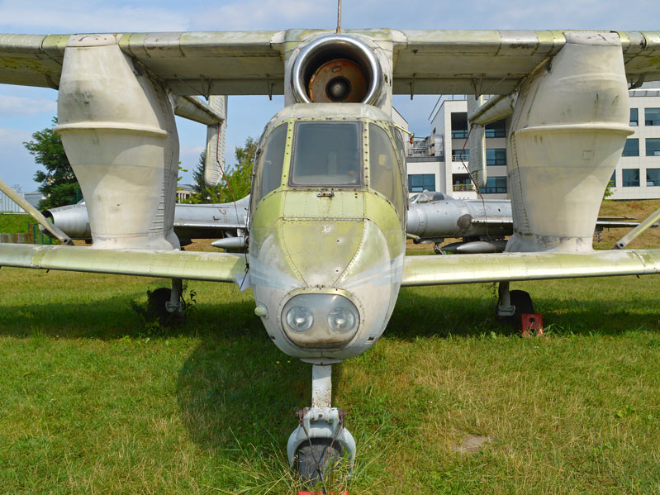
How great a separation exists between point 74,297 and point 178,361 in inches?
250

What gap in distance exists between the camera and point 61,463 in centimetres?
341

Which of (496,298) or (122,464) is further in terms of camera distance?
(496,298)

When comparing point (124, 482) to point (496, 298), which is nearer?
point (124, 482)

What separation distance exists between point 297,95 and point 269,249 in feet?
9.69

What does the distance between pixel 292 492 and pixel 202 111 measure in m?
8.11

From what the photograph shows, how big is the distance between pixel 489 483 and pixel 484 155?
7.60 m

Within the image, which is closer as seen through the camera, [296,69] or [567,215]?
[296,69]

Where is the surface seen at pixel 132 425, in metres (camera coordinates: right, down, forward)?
(-1.58, 1.42, 3.97)

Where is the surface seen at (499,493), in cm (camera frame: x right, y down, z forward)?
(102, 148, 299)

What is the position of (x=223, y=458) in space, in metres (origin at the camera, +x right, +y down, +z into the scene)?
(-0.72, 1.43, 3.37)

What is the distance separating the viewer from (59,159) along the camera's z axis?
1765 inches

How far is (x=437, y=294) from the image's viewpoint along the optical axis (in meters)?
11.1

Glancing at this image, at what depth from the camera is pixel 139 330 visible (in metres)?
7.34

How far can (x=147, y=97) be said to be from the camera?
284 inches

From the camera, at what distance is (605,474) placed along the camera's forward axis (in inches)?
126

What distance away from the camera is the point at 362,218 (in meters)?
3.31

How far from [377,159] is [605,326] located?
5.31 metres

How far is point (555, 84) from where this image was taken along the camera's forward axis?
22.4 ft

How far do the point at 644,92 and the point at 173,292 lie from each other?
49412 millimetres

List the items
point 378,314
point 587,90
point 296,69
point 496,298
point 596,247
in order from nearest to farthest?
point 378,314 → point 296,69 → point 587,90 → point 496,298 → point 596,247

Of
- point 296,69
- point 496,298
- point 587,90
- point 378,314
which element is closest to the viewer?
point 378,314

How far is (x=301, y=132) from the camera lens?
12.8ft
